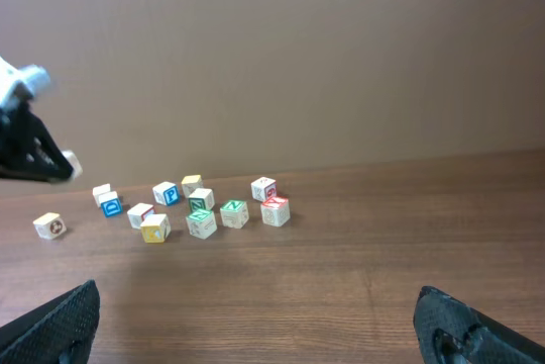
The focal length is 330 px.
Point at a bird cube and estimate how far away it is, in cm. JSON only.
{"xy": [50, 226], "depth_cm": 52.1}
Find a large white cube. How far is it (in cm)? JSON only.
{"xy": [201, 220], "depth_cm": 45.7}
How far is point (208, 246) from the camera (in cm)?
44.6
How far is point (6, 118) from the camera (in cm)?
30.8
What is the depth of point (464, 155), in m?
0.590
